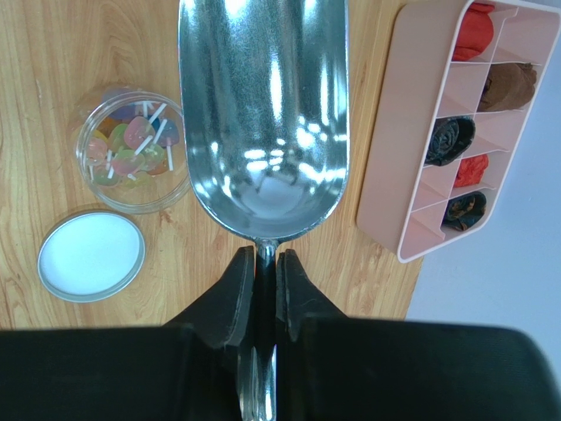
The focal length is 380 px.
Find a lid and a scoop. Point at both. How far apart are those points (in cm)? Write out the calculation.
Lid: pixel (92, 253), depth ≈ 32.3 cm
Scoop: pixel (264, 78), depth ≈ 12.2 cm
Offset across the image ≈ 16.7 cm
Depth offset = 32.3 - 12.2 = 20.1 cm
Straight-line distance = √(offset across the image² + depth offset²) = √(16.7² + 20.1²) = 26.1 cm
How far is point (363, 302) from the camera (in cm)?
64.5
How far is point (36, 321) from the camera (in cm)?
32.1
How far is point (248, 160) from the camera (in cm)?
12.8
